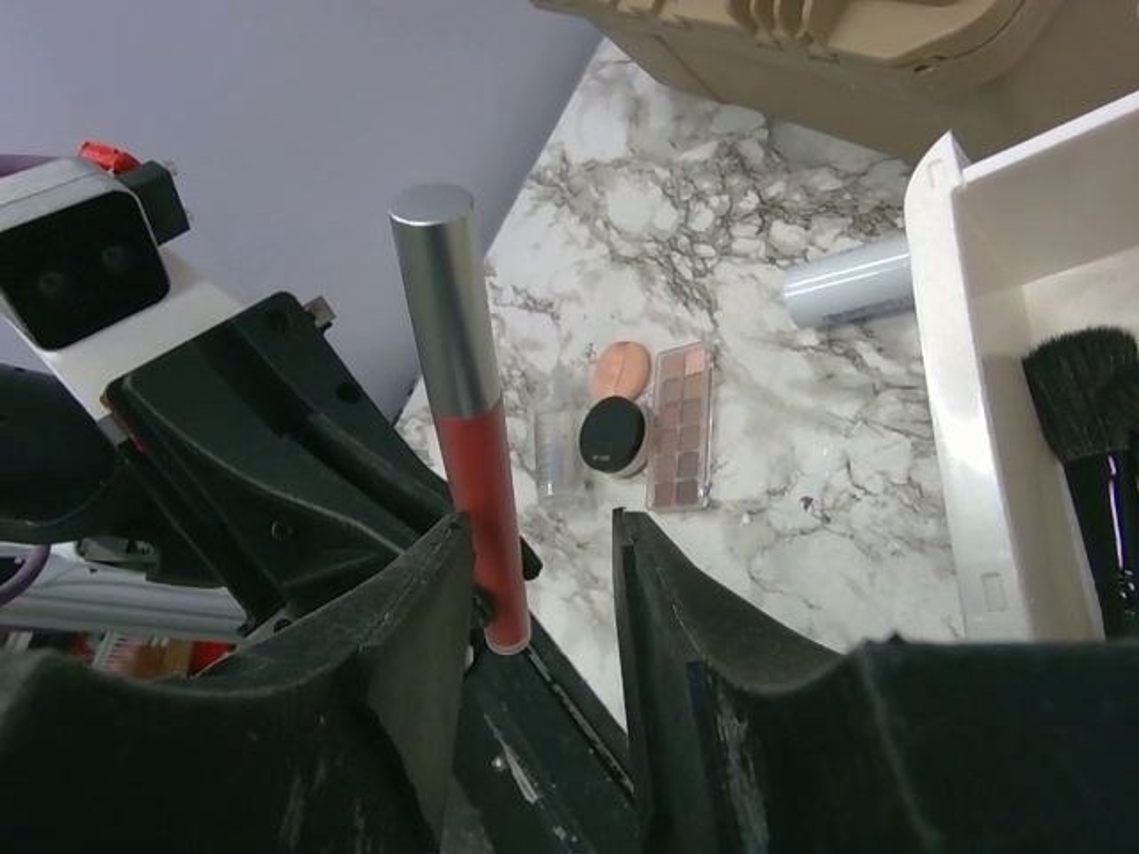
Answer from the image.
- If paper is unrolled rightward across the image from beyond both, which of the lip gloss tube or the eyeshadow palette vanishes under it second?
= the eyeshadow palette
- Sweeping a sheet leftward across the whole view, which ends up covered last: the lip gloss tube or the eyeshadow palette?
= the lip gloss tube
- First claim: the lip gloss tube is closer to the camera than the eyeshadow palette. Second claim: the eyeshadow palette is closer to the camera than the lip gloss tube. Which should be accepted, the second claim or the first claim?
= the first claim
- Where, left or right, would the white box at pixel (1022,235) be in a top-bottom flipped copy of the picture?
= right
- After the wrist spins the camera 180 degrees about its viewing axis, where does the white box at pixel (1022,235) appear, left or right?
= left
